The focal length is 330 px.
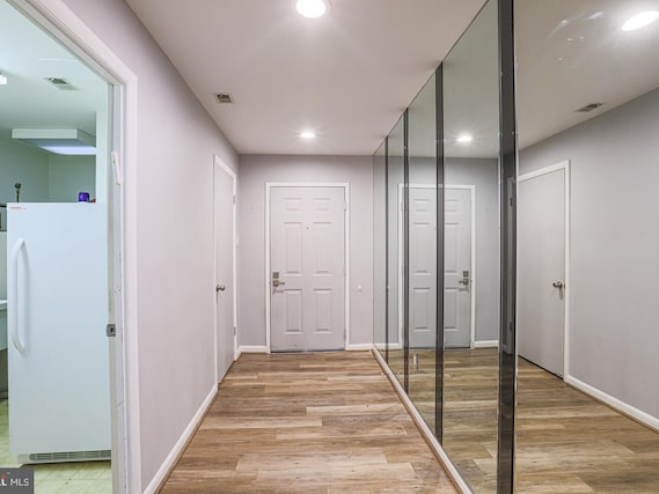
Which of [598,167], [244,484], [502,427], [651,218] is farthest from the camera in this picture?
[244,484]

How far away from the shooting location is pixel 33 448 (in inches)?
75.6

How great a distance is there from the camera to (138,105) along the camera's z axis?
5.36ft

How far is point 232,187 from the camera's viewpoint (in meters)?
3.69

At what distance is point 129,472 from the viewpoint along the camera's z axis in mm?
1530

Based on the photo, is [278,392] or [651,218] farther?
[278,392]

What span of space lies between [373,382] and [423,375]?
99cm

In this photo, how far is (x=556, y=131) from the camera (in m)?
1.08

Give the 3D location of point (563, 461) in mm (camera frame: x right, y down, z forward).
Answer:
(777, 713, 1113)

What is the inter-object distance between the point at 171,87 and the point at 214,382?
2.38m

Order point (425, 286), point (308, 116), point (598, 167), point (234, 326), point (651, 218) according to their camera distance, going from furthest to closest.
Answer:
1. point (234, 326)
2. point (308, 116)
3. point (425, 286)
4. point (598, 167)
5. point (651, 218)

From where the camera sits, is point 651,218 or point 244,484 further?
point 244,484

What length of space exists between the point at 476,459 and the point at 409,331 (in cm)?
116

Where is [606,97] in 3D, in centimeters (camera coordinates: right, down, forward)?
(74, -40, 90)

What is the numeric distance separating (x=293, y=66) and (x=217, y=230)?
1642mm

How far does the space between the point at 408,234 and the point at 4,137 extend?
3.90 meters

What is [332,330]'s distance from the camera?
4.21m

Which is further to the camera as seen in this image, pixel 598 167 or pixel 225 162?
pixel 225 162

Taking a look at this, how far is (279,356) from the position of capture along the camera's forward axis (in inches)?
158

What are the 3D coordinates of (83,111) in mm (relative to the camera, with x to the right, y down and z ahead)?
(-1976, -1089, 2623)

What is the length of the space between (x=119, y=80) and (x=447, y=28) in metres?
1.60

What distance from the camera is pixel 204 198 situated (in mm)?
2700

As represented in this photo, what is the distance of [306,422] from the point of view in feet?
8.23
